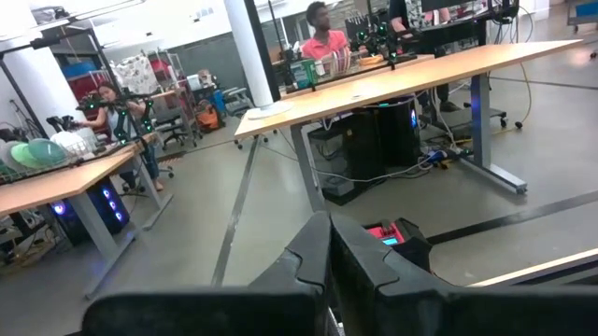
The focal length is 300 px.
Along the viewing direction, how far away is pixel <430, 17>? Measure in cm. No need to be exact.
about 251 cm

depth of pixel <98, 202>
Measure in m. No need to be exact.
about 2.62 m

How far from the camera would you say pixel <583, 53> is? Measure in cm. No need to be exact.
about 404 cm

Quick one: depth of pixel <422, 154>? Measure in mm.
about 2499 mm

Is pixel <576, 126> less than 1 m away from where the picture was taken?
nope

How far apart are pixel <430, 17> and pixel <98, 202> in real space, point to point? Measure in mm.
about 3250 mm

